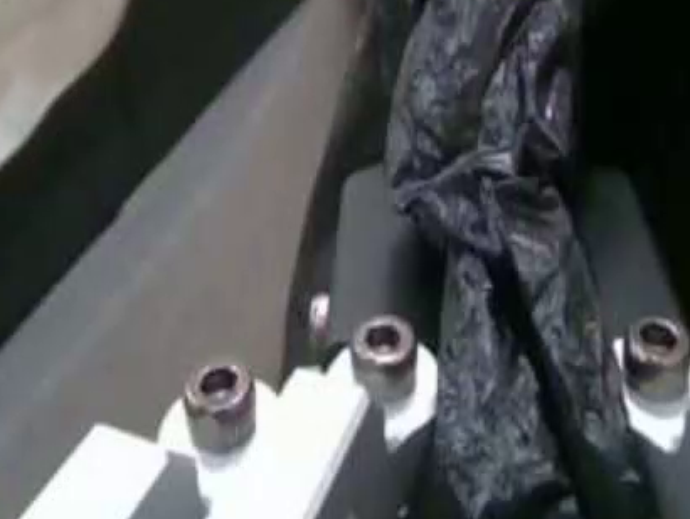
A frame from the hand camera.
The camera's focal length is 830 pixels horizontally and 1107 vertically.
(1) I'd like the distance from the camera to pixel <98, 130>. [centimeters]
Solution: 50.1 centimeters
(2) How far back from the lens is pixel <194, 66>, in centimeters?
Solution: 59.4 centimeters
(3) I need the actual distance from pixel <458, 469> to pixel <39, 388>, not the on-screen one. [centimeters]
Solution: 40.7 centimeters
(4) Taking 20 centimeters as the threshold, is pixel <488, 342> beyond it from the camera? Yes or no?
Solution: no
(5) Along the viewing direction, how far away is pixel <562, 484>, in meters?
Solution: 0.091 meters
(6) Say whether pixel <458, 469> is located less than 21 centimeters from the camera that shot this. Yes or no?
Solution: yes
